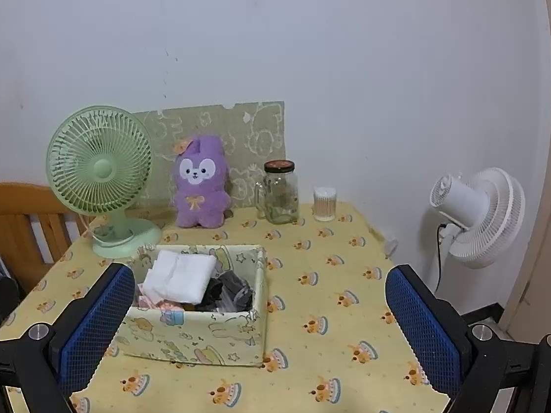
### Which object is larger in real-world size, the white cloth at (175,277) or the purple plush rabbit?
[a] the white cloth
[b] the purple plush rabbit
b

### Does the white cloth at (175,277) need to move down or up in the image so that it reaches the purple plush rabbit?
[a] down
[b] up
b

### Using the purple plush rabbit as the baseline, is the fabric box at (164,334) closer to the camera or farther from it?
[a] farther
[b] closer
b

### Against the purple plush rabbit, is the white cloth at (175,277) farther from or nearer to the camera? Pick farther or closer.
[a] farther
[b] closer
b

